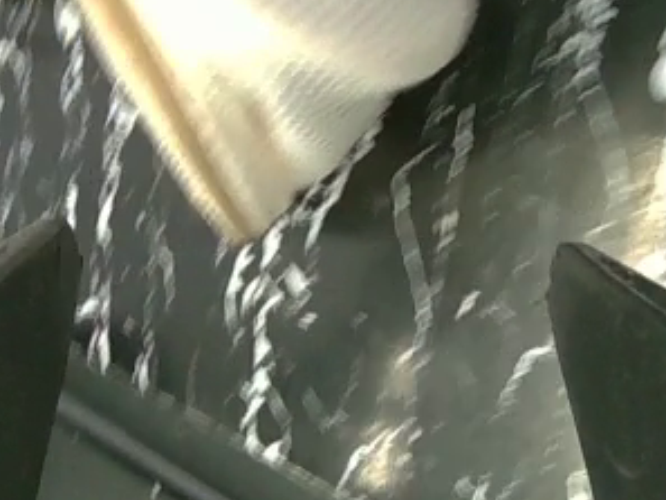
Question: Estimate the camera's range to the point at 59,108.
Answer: 48.8 cm

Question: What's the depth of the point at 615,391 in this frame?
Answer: 12.0 cm

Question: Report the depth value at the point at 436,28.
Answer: 24.6 cm

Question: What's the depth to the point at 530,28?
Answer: 29.2 cm

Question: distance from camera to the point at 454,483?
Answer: 32.3 cm

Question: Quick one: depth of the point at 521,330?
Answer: 30.1 cm

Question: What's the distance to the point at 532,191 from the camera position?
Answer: 29.6 cm

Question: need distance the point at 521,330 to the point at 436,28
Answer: 11.1 cm

